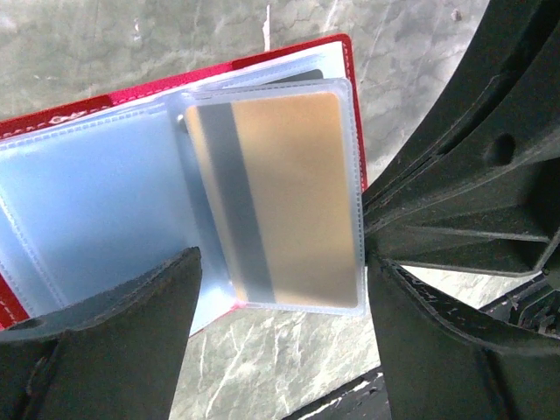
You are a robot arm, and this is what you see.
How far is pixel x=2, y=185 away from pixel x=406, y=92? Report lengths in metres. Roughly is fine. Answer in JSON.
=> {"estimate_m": 0.18}
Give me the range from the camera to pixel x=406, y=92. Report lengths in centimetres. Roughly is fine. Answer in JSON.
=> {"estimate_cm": 20}
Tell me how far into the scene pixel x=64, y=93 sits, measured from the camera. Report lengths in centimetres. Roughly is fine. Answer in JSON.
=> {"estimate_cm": 12}
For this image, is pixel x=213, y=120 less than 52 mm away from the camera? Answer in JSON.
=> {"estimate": false}
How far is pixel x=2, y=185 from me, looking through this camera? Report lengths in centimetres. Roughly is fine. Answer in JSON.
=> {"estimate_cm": 11}
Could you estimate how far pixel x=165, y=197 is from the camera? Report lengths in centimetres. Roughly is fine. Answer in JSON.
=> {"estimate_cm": 14}
